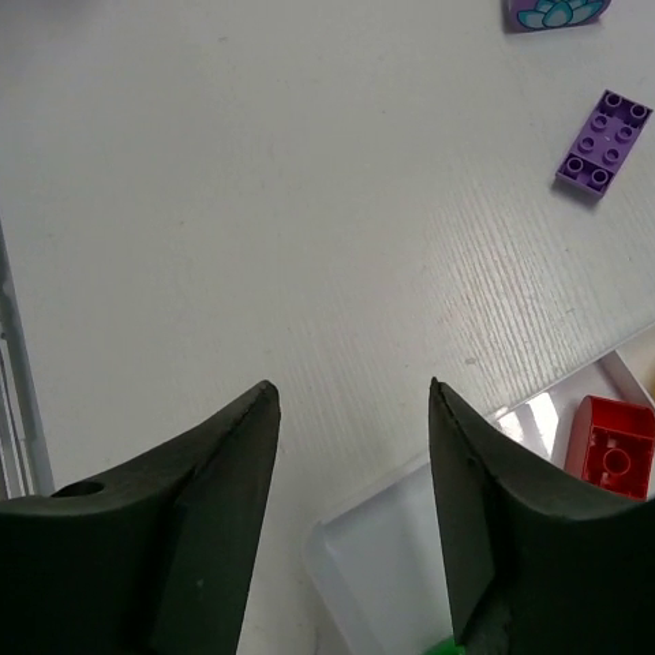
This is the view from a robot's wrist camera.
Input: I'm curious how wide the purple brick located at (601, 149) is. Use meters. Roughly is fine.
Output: roughly 0.03 meters
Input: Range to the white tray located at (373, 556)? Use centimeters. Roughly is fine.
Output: 31 centimeters, roughly.
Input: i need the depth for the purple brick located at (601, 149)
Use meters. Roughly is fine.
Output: Close to 0.32 meters.
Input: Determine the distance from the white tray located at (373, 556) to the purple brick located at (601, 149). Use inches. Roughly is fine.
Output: Close to 11 inches.
